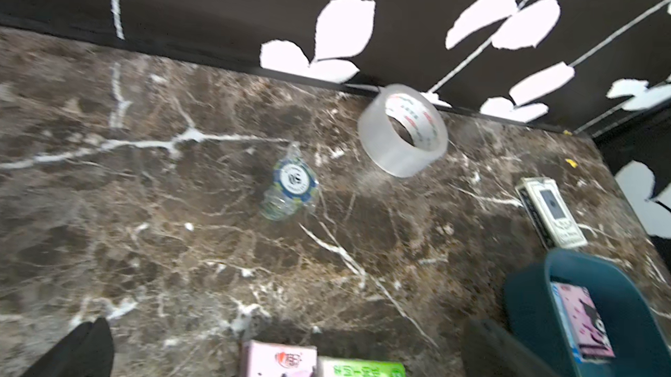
Is the translucent grey tape roll located at [397, 103] small enough across to fit a 21 centimetres opening? Return JSON.
=> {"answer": true}
Depth reading at the translucent grey tape roll located at [397, 103], in centimeters? Return JSON.
=> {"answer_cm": 45.0}
